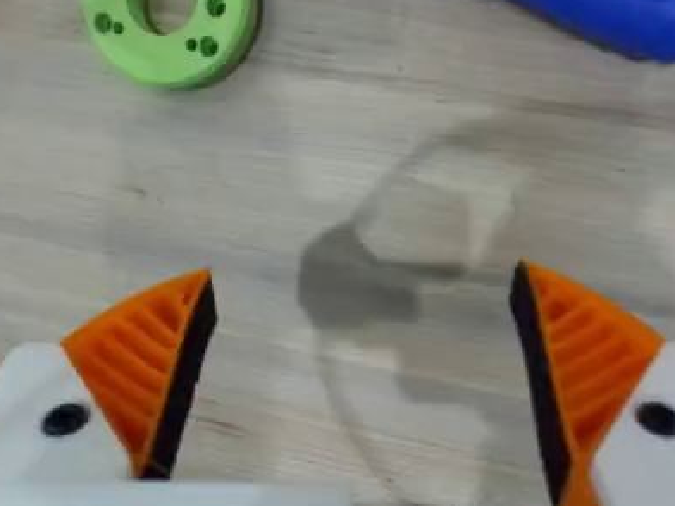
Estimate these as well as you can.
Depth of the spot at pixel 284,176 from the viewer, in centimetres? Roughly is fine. Depth: 34 centimetres.
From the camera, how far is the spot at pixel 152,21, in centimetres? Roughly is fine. It's roughly 33 centimetres from the lens.
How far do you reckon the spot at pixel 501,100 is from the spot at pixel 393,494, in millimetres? They're about 221 millimetres apart.
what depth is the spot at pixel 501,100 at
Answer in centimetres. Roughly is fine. Estimated at 31 centimetres.
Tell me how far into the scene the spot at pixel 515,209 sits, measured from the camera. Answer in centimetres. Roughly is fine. Roughly 32 centimetres from the viewpoint.
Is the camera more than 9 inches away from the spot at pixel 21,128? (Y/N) Y.
